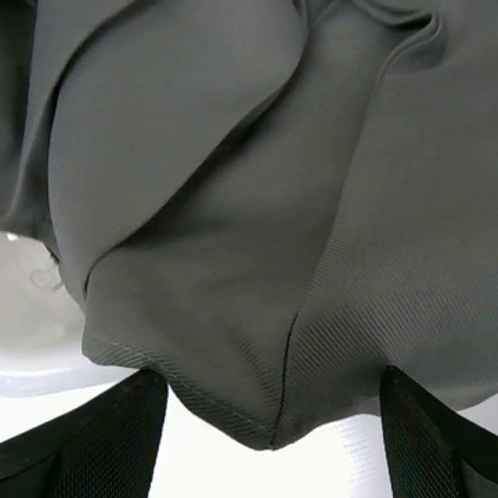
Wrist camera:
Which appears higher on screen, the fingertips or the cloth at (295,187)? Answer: the cloth at (295,187)
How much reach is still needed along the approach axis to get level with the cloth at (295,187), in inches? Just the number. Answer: 3
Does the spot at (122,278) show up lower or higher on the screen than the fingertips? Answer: higher
